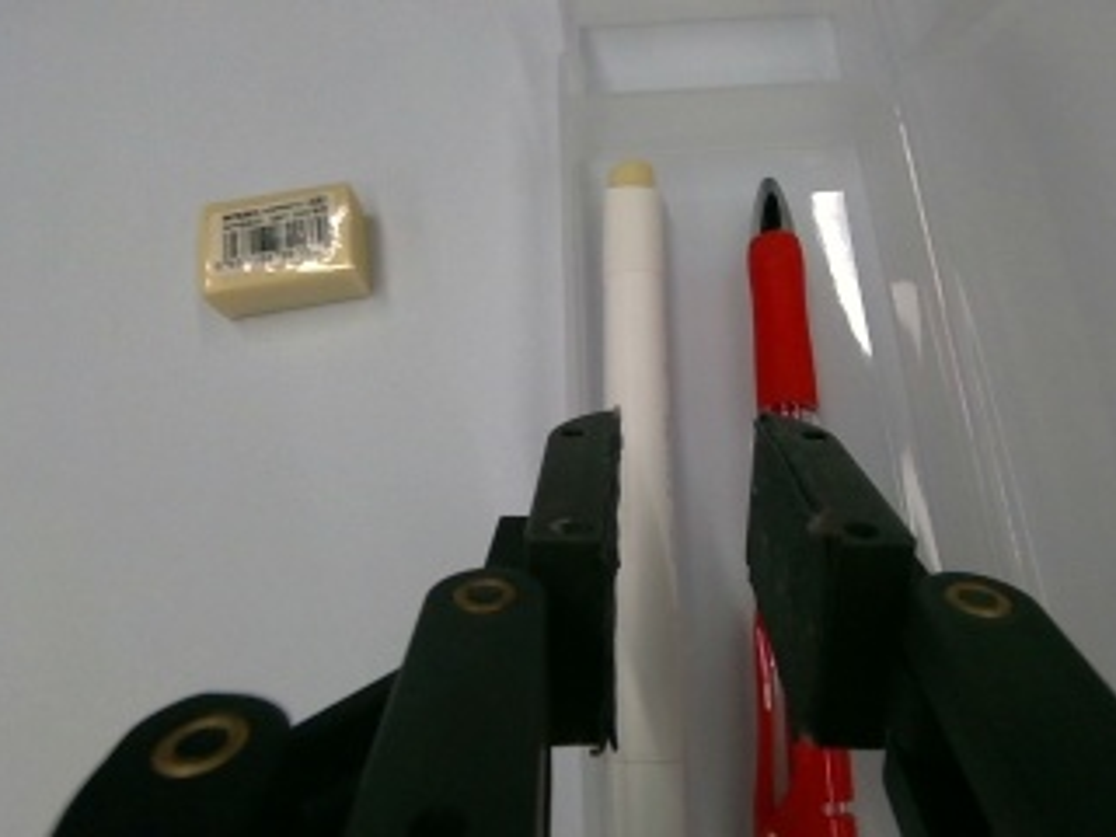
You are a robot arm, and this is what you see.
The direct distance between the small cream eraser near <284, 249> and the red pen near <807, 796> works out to 143 mm.
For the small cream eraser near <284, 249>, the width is 34 mm.
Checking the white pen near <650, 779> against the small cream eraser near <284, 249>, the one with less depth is the white pen.
